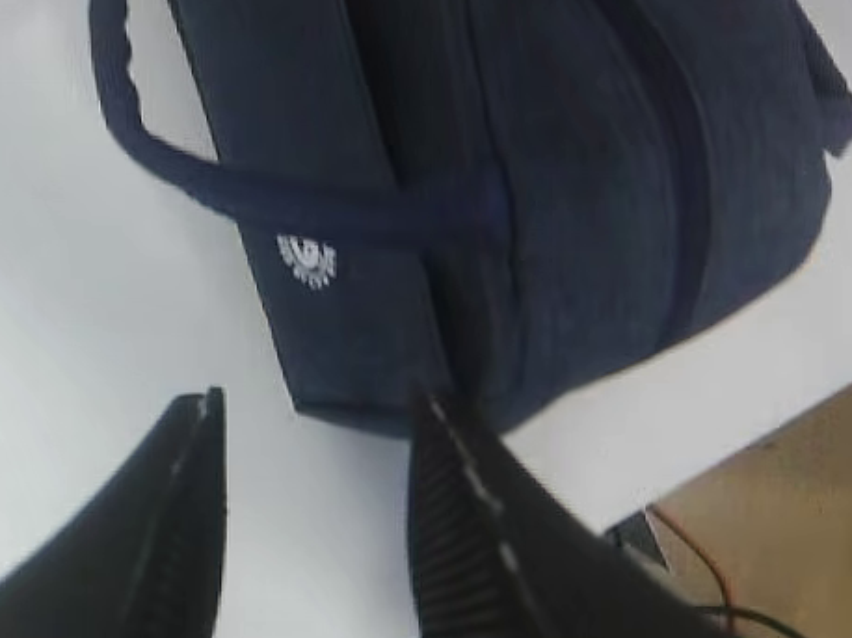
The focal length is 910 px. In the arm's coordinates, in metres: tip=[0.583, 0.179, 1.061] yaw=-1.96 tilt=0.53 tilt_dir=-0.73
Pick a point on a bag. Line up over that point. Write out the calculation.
Bag: at (529, 105)
Going straight down, the gripper lands at: (182, 379)
Gap right in the picture ≈ 0.076 m
Gap up in the picture ≈ 0.080 m
Picture right, in the arm's axes = (cos(yaw), sin(yaw)) = (cos(-1.96), sin(-1.96)) = (-0.379, -0.925)
Picture up, in the arm's axes = (-sin(yaw), cos(yaw)) = (0.925, -0.379)
Move = gap right · picture right + gap up · picture up = 0.076 · (-0.379, -0.925) + 0.080 · (0.925, -0.379) = (0.045, -0.101) m
New position = tip + move = (0.583, 0.179) + (0.045, -0.101) = (0.628, 0.078) m
Distance to move = √(0.045² + (-0.101)²) = 0.111 m
Lined up already (within 0.02 m)? 0.111 ≥ 0.02, so no
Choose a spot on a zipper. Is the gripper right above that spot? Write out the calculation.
Zipper: at (694, 240)
Going straight down, the gripper lands at: (182, 379)
Gap right in the picture ≈ 0.125 m
Gap up in the picture ≈ 0.046 m
Picture right, in the arm's axes = (cos(yaw), sin(yaw)) = (cos(-1.96), sin(-1.96)) = (-0.379, -0.925)
Picture up, in the arm's axes = (-sin(yaw), cos(yaw)) = (0.925, -0.379)
Move = gap right · picture right + gap up · picture up = 0.125 · (-0.379, -0.925) + 0.046 · (0.925, -0.379) = (-0.005, -0.133) m
New position = tip + move = (0.583, 0.179) + (-0.005, -0.133) = (0.578, 0.046) m
Distance to move = √((-0.005)² + (-0.133)²) = 0.133 m
Lined up (within 0.02 m)? 0.133 ≥ 0.02, so no
